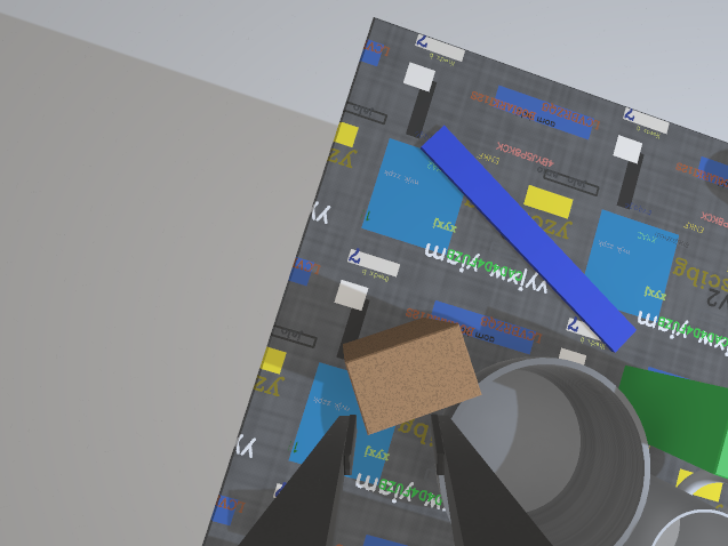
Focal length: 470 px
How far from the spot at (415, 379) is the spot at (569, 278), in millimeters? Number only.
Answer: 177
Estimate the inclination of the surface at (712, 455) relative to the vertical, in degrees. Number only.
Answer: 2
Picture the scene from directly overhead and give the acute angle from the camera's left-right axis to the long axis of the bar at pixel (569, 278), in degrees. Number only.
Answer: 46
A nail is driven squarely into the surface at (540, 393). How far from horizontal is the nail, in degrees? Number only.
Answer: 90
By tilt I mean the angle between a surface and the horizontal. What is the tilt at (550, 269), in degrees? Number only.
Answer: 0
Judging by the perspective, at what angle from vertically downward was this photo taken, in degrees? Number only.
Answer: 5
